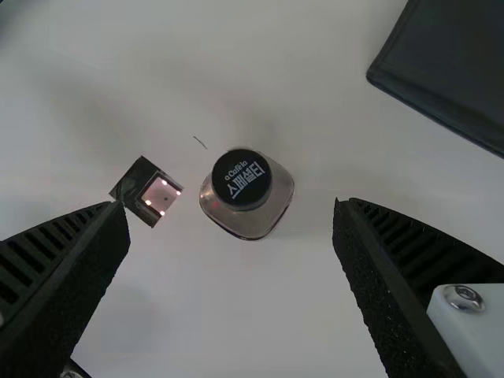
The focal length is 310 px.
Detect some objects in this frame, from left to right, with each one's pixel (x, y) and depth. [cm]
- small black square module: [145, 189], 36.5 cm
- bottle with black cap: [246, 193], 19.4 cm

